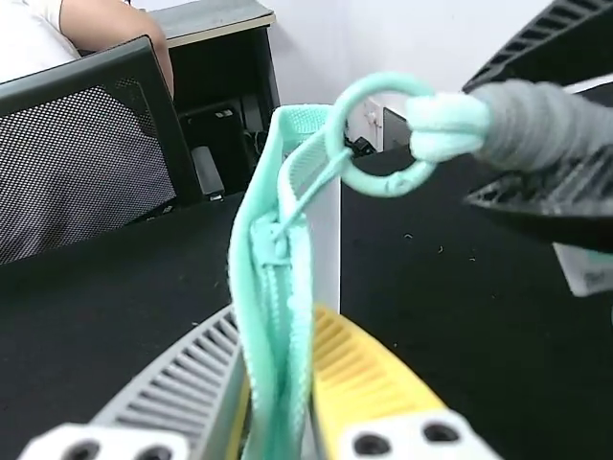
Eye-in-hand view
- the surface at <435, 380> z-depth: 30 cm
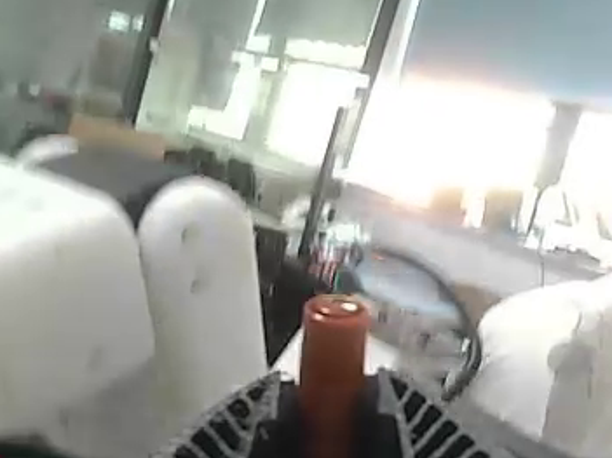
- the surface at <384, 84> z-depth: 329 cm
